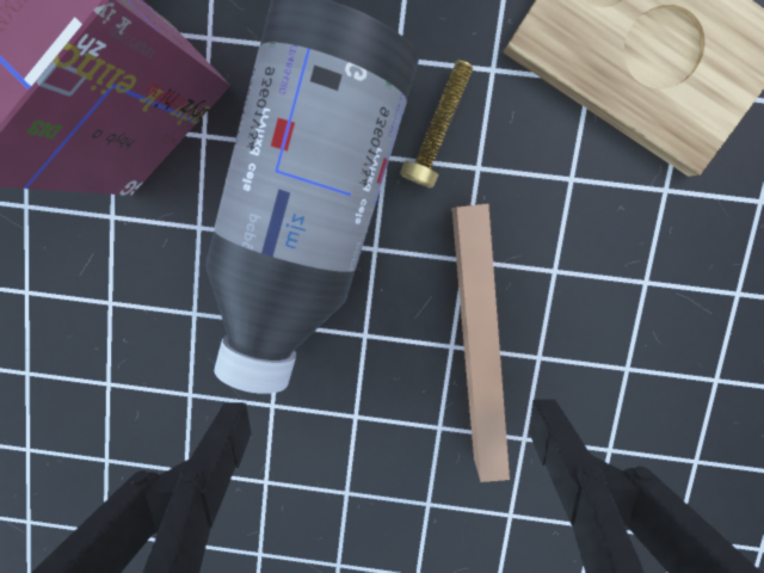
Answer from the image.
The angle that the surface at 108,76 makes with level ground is 90 deg.
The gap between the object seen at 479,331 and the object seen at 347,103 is 3.2 centimetres.
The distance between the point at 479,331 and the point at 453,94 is 9.6 centimetres.
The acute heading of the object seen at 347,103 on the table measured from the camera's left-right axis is 73 deg.
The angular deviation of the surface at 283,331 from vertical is 48 deg.
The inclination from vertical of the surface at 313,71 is 89 deg.
